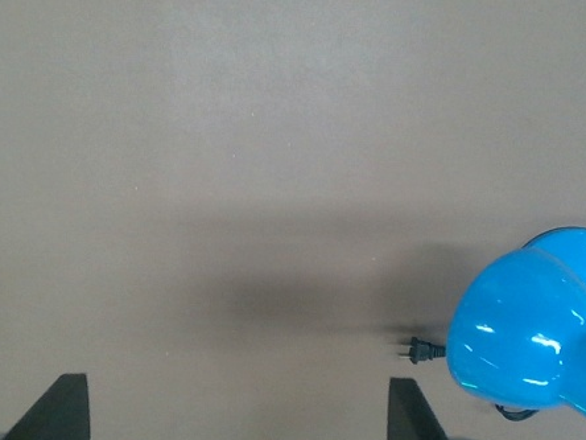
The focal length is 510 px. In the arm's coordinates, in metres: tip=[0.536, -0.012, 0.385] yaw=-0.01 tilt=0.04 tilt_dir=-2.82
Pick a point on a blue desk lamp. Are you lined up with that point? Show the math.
Blue desk lamp: pixel (533, 340)
Where the gripper would land: (277, 211)
Error right in the picture ~ 0.168 m
Error up in the picture ~ -0.049 m
Picture right, in the arm's axes = (cos(yaw), sin(yaw)) = (cos(-0.01), sin(-0.01)) = (1.000, -0.010)
Picture up, in the arm's axes = (-sin(yaw), cos(yaw)) = (0.010, 1.000)
Move = error right * picture right + error up * picture up = 0.168 * (1.000, -0.010) + (-0.049) * (0.010, 1.000) = (0.168, -0.051) m
Goal = tip + move = (0.536, -0.012) + (0.168, -0.051) = (0.704, -0.063) m
Distance to move = sqrt(0.168**2 + (-0.051)**2) = 0.176 m
Lined up (within 0.02 m)? 0.176 >= 0.02, so no
